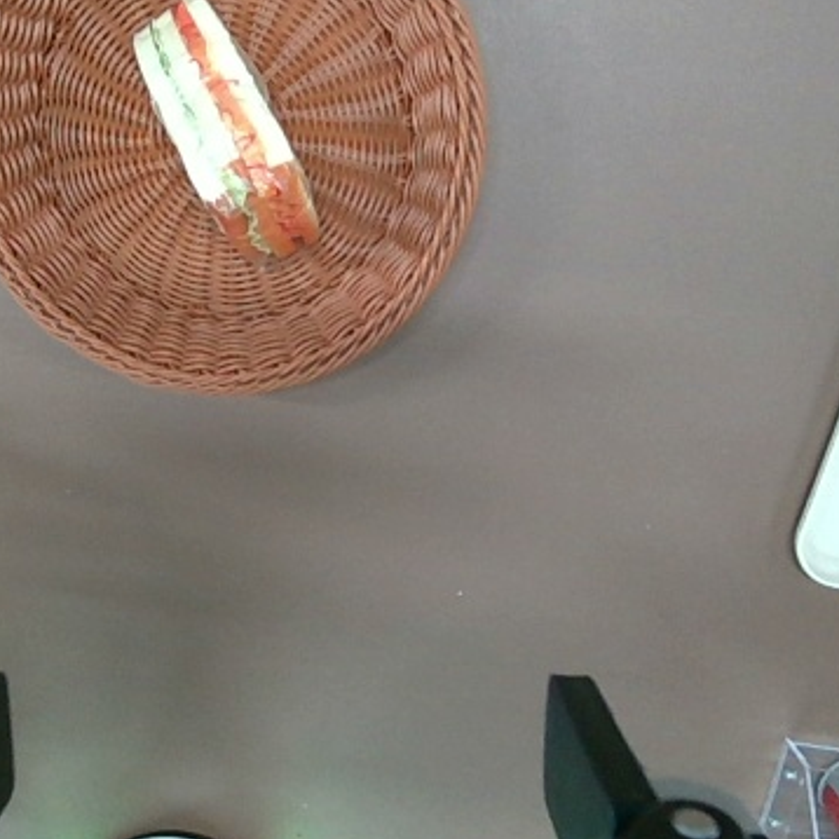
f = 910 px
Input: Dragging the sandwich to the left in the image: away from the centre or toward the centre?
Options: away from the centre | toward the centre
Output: away from the centre
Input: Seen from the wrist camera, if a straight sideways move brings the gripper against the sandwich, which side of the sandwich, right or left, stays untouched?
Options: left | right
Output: left
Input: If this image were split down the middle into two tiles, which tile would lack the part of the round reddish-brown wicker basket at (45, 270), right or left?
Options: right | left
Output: right
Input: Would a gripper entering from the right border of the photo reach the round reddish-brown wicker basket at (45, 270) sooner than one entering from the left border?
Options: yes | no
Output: no
